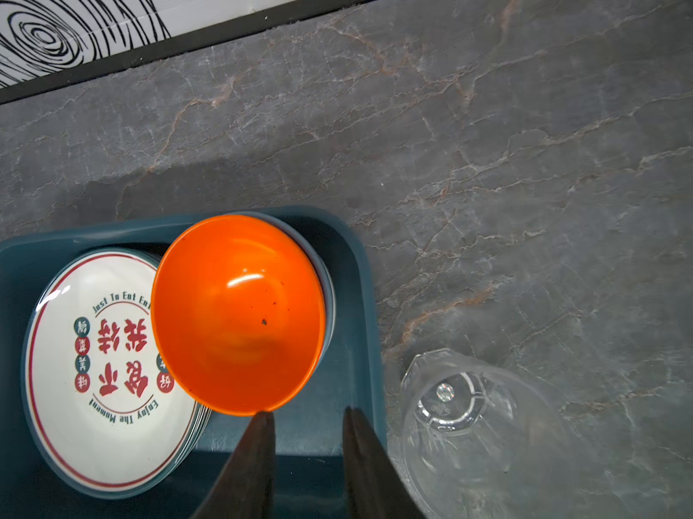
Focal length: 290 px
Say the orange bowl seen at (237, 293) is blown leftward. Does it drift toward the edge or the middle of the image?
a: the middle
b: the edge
b

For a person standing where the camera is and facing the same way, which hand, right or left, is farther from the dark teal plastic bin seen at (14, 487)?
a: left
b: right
b

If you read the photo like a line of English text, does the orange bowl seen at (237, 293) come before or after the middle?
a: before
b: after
a

